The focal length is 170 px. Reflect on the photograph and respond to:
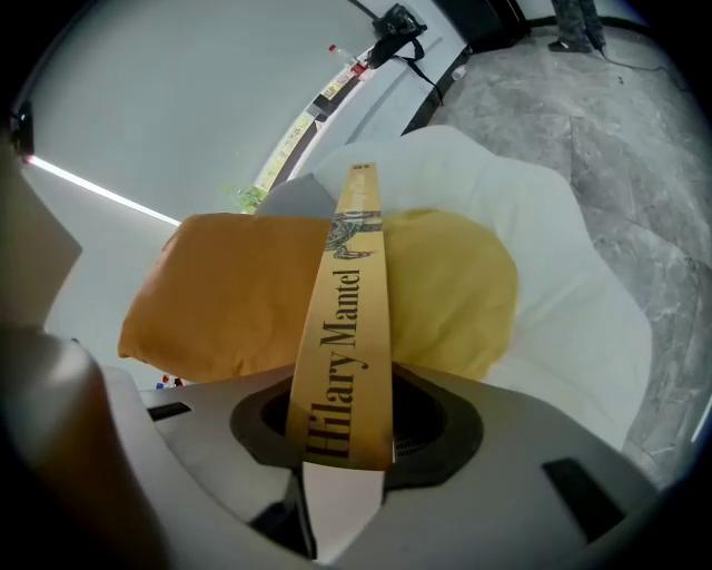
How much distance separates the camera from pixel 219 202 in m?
0.550

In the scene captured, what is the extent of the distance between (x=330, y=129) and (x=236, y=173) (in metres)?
0.424

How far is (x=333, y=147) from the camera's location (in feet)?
1.758

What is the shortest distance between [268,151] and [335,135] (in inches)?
12.11

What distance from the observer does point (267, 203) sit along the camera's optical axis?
418mm

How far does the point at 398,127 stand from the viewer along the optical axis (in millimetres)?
628

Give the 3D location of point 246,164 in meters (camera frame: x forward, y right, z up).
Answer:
(0.551, -0.469, 0.483)

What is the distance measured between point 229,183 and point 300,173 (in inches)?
13.26

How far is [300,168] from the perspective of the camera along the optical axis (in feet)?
1.679

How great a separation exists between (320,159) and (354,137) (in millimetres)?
178

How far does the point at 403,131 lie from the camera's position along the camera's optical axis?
0.649 metres

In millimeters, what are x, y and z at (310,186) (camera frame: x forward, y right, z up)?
(436, -134, 263)

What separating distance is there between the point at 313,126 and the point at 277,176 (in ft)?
1.052

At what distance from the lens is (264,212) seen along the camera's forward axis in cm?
41.0

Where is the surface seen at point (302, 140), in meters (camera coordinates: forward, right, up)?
(0.668, -0.274, 0.677)

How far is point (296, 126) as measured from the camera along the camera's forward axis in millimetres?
586

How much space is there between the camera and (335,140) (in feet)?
1.734
